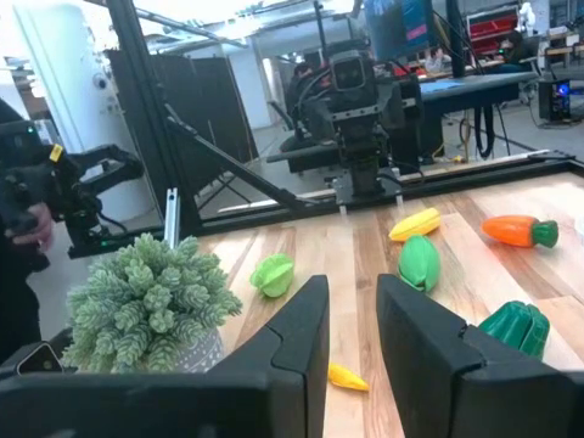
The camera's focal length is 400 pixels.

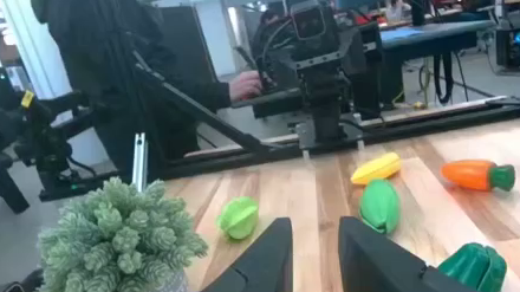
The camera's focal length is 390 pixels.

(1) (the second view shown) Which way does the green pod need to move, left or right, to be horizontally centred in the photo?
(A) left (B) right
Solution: (A) left
